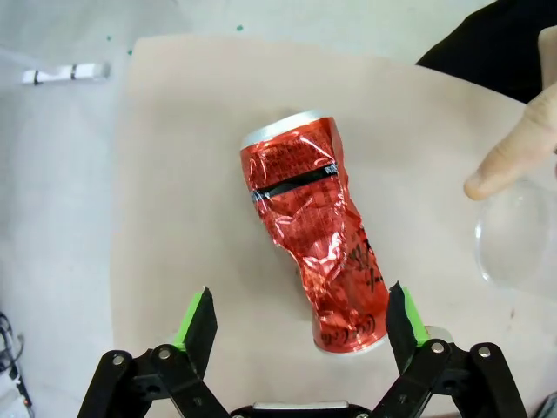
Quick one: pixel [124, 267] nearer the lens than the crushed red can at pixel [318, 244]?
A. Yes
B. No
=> B.
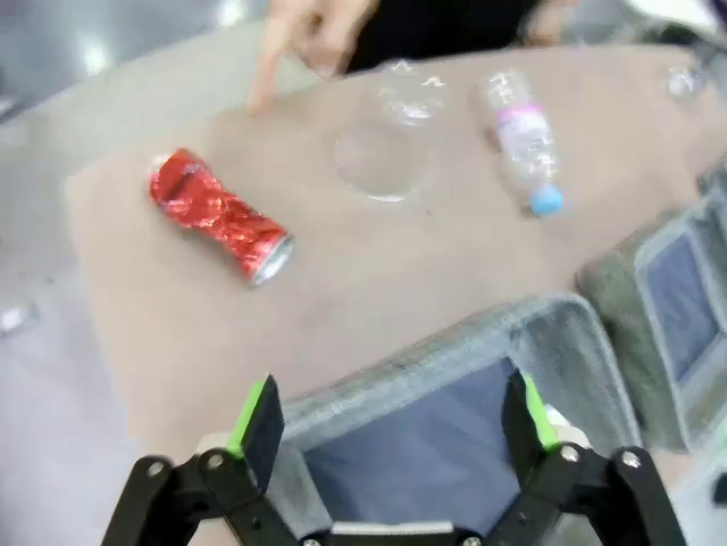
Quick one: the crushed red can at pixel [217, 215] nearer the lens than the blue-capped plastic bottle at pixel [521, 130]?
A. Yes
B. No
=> A.
